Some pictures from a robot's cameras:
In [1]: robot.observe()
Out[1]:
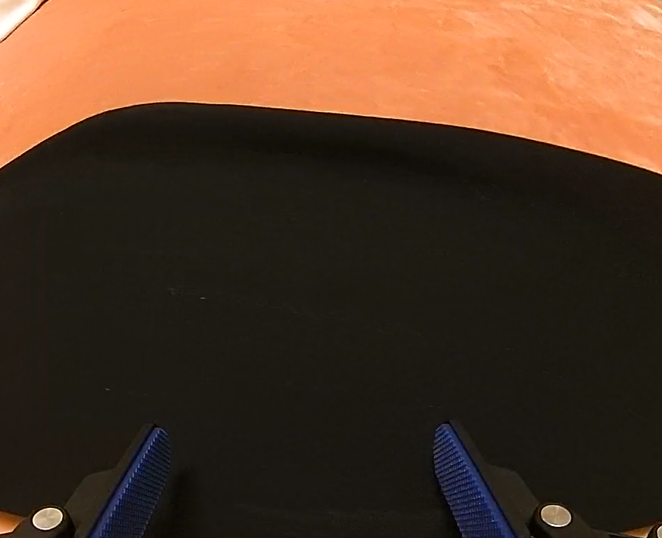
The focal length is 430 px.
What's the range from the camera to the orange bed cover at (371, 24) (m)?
0.32
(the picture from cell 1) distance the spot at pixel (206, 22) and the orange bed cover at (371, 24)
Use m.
0.16
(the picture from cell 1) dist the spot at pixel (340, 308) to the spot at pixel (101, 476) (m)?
0.10
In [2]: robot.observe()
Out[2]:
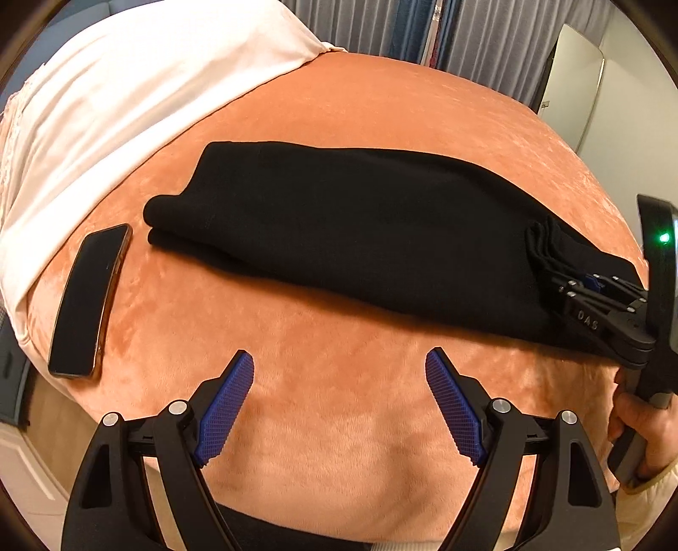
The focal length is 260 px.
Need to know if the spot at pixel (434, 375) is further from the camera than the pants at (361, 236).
No
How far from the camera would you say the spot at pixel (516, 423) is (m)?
0.06
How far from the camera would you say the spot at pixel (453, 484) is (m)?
0.12
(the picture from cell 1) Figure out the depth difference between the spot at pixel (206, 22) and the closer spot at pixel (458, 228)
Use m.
0.19
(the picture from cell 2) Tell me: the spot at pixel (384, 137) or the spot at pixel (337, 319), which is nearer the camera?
spot at pixel (337, 319)
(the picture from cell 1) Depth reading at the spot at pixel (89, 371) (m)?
0.15
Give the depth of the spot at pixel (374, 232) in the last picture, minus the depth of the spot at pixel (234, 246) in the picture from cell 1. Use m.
0.03
